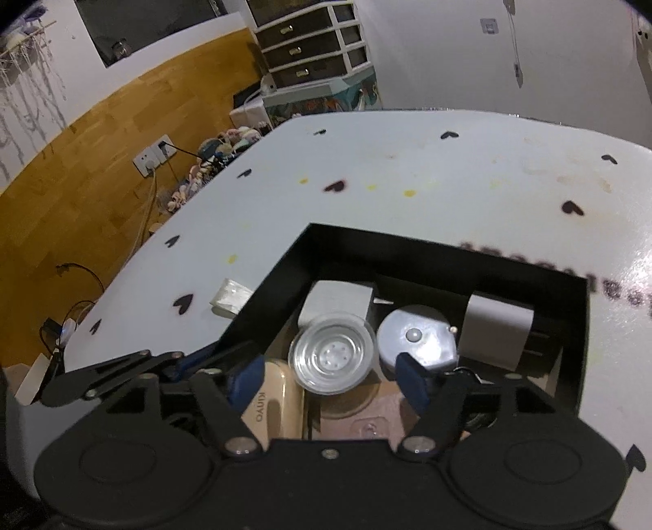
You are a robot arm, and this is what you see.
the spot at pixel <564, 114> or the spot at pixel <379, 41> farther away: The spot at pixel <379, 41>
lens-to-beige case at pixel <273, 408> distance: 16.8 centimeters
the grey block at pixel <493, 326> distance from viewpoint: 15.7 centimeters
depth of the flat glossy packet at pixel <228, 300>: 28.7 centimeters
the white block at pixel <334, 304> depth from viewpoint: 21.5 centimeters
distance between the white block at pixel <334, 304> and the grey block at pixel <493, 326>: 10.9 centimeters
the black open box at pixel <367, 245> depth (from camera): 20.6 centimeters
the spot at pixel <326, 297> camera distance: 22.1 centimeters
